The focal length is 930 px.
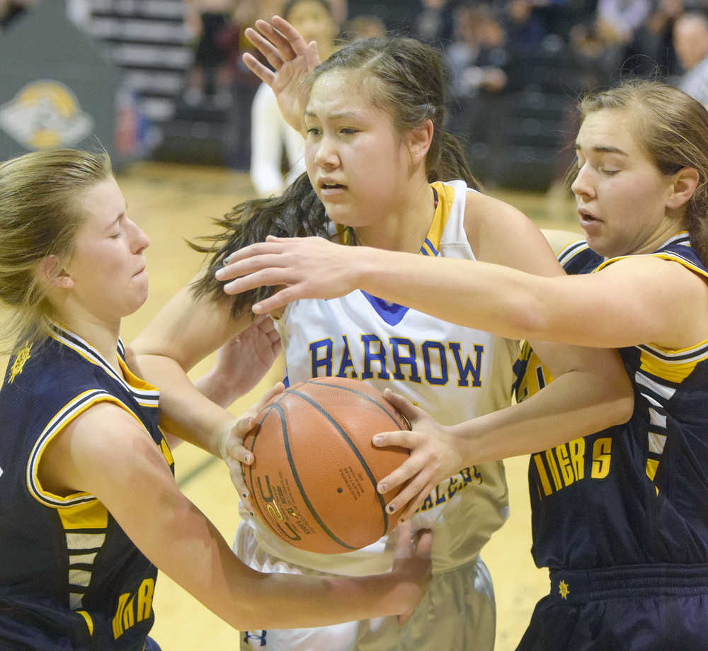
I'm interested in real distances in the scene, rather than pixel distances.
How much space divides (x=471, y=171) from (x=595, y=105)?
50cm

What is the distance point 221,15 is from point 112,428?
13.1 m

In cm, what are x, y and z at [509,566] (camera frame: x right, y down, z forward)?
(67, 104, 402)

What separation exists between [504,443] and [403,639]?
65 centimetres

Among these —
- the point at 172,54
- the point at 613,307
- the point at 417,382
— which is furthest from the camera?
the point at 172,54

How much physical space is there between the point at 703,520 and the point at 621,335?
0.53m

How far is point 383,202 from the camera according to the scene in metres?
2.15

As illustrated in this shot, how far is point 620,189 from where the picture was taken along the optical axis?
2127 millimetres

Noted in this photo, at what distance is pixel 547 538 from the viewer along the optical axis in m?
2.25

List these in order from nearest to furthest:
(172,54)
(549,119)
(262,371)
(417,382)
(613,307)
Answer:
(613,307) < (417,382) < (262,371) < (549,119) < (172,54)

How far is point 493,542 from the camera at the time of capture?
4.25 metres

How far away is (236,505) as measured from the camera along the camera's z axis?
170 inches

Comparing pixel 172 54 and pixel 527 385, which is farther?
pixel 172 54

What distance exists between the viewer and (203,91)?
14344mm

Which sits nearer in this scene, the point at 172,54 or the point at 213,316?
the point at 213,316

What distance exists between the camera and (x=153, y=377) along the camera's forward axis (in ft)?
7.52

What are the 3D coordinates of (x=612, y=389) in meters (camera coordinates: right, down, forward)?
(0.57, 0.14, 2.07)

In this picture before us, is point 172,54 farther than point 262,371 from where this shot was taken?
Yes

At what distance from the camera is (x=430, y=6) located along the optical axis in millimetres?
13961

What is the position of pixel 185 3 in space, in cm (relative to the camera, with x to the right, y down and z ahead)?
(-286, -546, 1583)

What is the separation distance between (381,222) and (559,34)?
12245 millimetres

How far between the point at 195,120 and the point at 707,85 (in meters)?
10.5

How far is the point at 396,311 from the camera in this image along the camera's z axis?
87.7 inches
